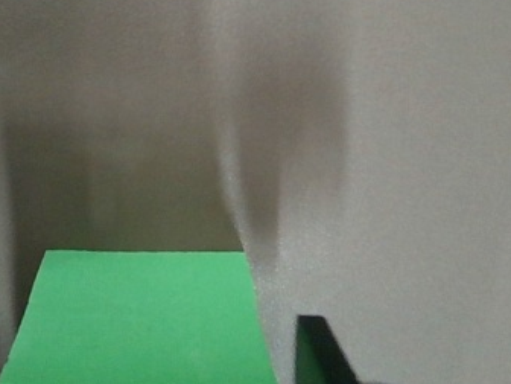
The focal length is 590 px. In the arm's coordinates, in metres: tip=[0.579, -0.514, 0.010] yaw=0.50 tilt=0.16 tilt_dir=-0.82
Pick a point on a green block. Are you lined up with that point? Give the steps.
Green block: pixel (139, 383)
Going straight down, the gripper lands at: (135, 353)
Error right in the image ≈ 0.002 m
Error up in the image ≈ 0.021 m, ignoring height (the point only appears below the landing spot because of the viewpoint)
Image right, in the arm's axes = (cos(yaw), sin(yaw)) = (cos(0.50), sin(0.50)) = (0.878, 0.479)
Image up, in the arm's axes = (-sin(yaw), cos(yaw)) = (-0.479, 0.878)
Move = error right × image right + error up × image up = 0.002 × (0.878, 0.479) + 0.021 × (-0.479, 0.878) = (-0.008, 0.019) m
Goal = tip + move = (0.579, -0.514) + (-0.008, 0.019) = (0.571, -0.495) m
Distance to move = √((-0.008)² + 0.019²) = 0.021 m
Lined up (within 0.02 m)? 0.021 ≥ 0.02, so no
